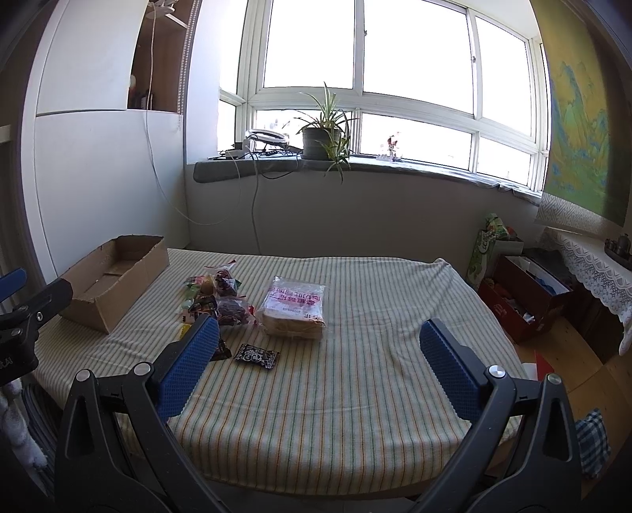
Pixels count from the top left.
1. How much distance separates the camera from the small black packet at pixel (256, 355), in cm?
25.6cm.
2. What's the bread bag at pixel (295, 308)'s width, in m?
0.079m.
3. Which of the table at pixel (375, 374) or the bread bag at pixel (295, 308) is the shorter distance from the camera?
The table.
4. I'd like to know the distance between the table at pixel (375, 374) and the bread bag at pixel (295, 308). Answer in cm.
12.7cm.
